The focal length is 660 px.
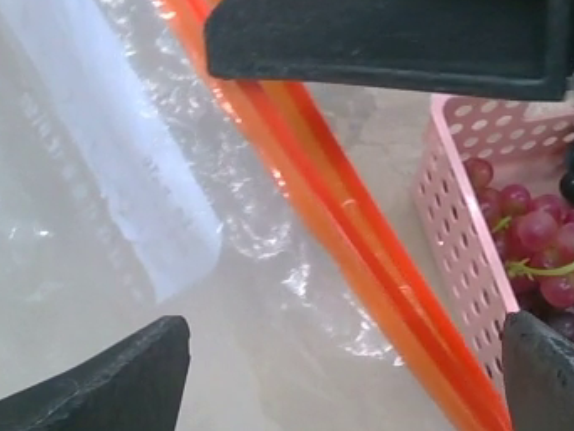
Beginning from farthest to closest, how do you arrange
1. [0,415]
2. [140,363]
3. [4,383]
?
[4,383] → [140,363] → [0,415]

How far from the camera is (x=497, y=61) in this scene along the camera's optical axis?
11.2cm

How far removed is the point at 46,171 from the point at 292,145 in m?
0.249

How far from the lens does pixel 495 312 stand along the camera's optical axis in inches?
11.08

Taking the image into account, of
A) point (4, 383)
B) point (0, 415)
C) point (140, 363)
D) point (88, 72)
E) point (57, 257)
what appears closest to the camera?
point (0, 415)

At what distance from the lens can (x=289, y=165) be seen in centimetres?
15.3

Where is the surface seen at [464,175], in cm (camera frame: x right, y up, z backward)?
(8.0, 1.8, -28.8)

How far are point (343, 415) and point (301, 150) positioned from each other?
204 millimetres

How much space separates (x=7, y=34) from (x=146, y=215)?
144mm

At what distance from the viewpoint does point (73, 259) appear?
1.139ft

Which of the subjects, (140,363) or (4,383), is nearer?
(140,363)

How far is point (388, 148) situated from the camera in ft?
1.279

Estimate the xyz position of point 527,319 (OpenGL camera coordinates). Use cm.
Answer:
(5.0, -2.2, -13.1)

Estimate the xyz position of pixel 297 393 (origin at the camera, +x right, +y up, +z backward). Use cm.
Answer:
(0.6, -8.8, -32.5)

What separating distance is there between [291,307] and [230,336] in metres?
0.034

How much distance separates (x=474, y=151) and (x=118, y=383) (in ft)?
0.944

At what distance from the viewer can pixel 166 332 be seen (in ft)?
0.448

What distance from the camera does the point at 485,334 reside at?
303 mm

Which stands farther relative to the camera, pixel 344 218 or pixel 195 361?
pixel 195 361

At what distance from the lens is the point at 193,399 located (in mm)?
320

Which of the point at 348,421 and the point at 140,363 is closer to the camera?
the point at 140,363

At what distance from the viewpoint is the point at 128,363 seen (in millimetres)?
116

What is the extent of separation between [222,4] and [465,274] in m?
0.215
